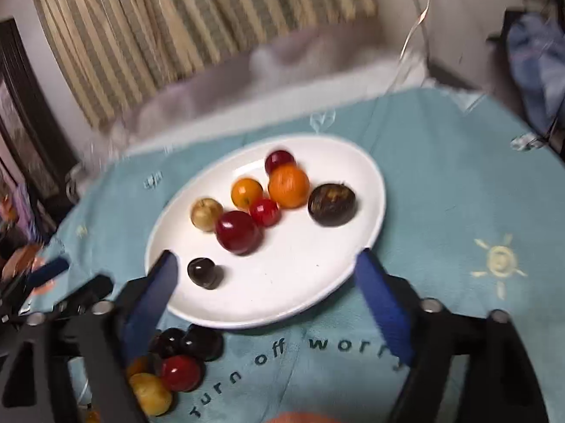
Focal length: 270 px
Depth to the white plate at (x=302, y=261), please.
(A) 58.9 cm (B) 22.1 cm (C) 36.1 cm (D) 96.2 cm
B
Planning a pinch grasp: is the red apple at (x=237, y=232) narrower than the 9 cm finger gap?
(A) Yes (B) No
A
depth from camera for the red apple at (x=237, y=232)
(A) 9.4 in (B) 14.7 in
A
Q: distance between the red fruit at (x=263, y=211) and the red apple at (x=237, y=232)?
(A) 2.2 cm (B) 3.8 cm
B
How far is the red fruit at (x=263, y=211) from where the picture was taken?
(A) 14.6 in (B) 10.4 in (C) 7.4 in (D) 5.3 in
B
